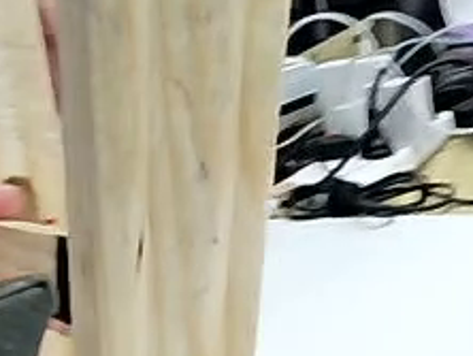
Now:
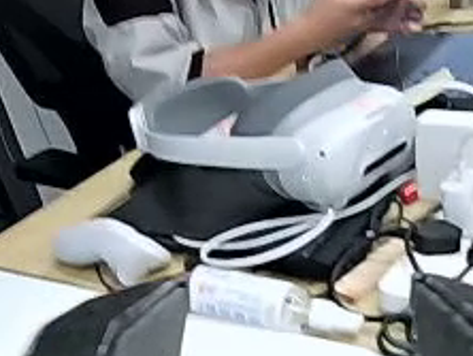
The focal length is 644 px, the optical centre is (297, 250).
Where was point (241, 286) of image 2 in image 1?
hidden
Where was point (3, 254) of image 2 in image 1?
out of view
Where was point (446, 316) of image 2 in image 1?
on the gripper
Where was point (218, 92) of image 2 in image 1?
hidden
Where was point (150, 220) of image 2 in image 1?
hidden
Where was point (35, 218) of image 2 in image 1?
hidden
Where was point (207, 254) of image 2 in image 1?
hidden
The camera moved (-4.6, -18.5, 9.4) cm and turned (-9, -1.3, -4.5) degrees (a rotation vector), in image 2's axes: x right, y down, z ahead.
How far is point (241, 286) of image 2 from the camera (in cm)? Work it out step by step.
In image 1: hidden, so can't triangulate
Depth ~ 49.2 cm
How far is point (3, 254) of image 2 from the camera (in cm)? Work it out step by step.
In image 1: out of view, so can't triangulate
Depth ~ 65.5 cm
